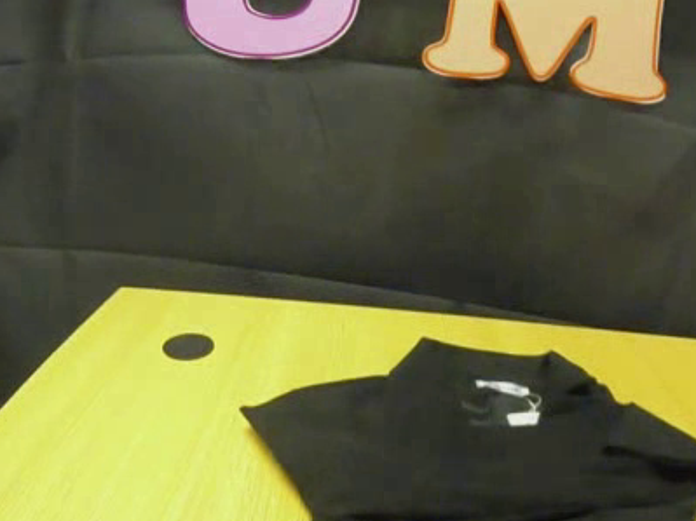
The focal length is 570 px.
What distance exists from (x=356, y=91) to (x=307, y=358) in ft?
1.39

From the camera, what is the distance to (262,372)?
1.636 feet

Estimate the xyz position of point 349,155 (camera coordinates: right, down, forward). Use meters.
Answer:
(0.002, -0.167, 0.757)

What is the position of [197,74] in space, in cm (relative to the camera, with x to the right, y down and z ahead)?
(-21.3, -31.3, 74.0)

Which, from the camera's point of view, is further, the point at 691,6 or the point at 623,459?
the point at 691,6

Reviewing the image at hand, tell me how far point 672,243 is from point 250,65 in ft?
2.22

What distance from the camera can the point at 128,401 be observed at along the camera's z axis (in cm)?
42.9

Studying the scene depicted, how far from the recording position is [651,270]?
0.75 metres

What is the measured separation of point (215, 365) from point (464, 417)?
240mm

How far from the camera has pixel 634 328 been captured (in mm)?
772

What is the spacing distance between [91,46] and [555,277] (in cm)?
80.5

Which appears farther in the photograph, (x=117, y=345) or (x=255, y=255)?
(x=255, y=255)

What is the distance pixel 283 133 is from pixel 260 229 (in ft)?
0.53

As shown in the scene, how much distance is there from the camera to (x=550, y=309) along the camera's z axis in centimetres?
78.6

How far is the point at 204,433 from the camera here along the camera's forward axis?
1.309ft

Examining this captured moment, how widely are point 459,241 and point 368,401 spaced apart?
0.41 metres

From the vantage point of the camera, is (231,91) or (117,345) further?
(231,91)

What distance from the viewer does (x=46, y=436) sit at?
1.205 feet

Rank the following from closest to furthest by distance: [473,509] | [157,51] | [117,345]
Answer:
[473,509] → [117,345] → [157,51]

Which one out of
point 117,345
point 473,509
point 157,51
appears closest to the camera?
point 473,509

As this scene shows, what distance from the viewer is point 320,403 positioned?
410 millimetres

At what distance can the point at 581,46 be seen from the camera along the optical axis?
25.95 inches

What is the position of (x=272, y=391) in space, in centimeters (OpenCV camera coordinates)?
(-6.6, 12.9, 46.6)
